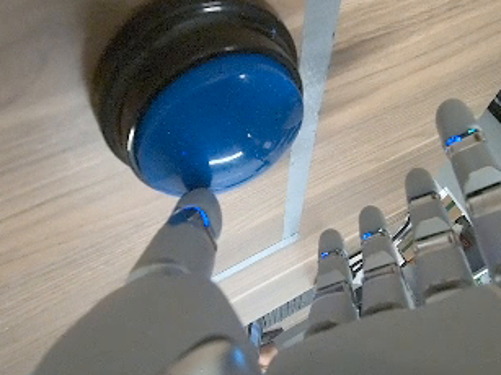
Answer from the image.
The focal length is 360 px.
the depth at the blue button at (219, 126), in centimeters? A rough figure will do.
13 cm
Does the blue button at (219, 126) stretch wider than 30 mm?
yes
